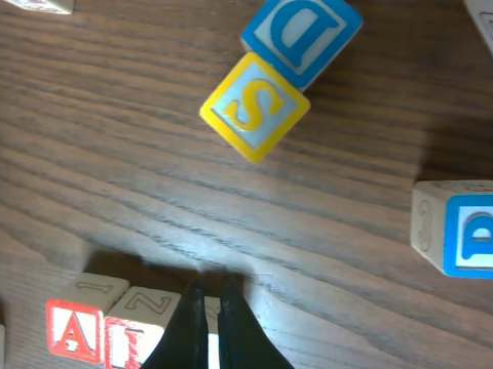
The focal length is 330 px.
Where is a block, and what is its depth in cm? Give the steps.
Position in the image: (256, 106)
Opposite edges: (226, 139), (281, 77)
Apparent span = √((281 - 226)² + (139 - 77)²) = 83 px
Actual span ≈ 2.9 cm
Depth = focal length · actual span / apparent span = 330 · 2.9 / 83 = 11.5 cm
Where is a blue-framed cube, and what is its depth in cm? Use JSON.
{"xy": [299, 32], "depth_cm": 11.4}
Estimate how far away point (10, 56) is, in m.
0.172
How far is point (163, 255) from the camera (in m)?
0.172
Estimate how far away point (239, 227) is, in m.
0.160
